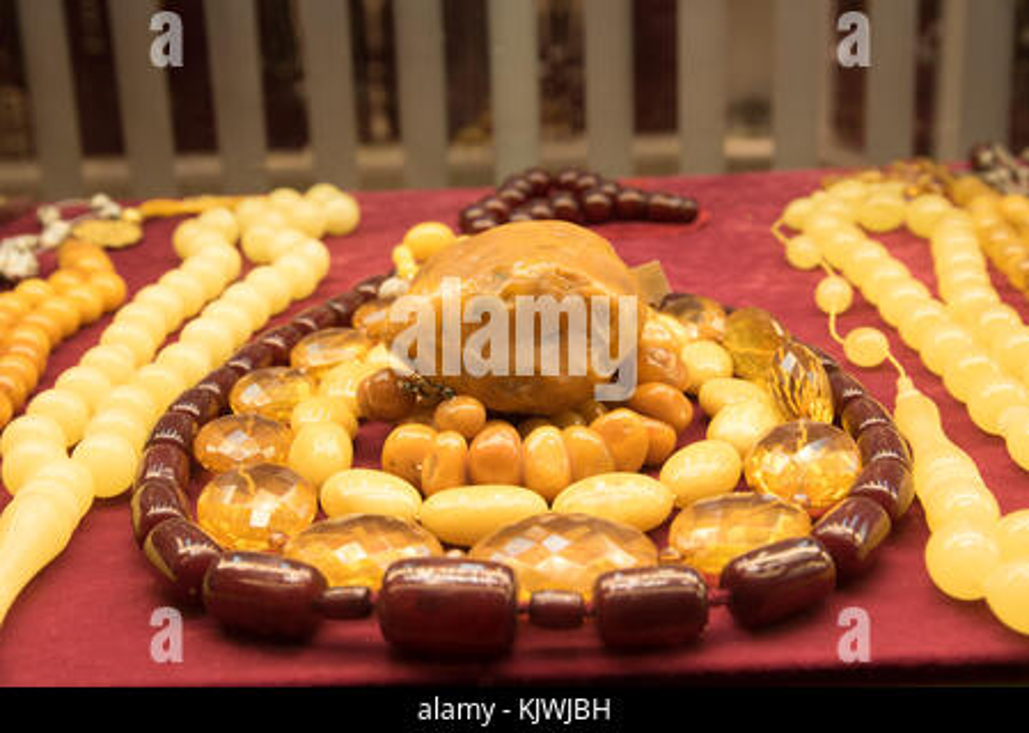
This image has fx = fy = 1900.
What is the depth value of the cylindrical red bead at pixel x=448, y=608? -> 35.2 centimeters
Is the large amber nugget at pixel x=509, y=280 farther from the camera than the small cluster of dark beads, or is it the other way around? -> The small cluster of dark beads
Along the viewing direction, how far away is the translucent orange bead at pixel x=257, y=507? -> 40.0 centimeters
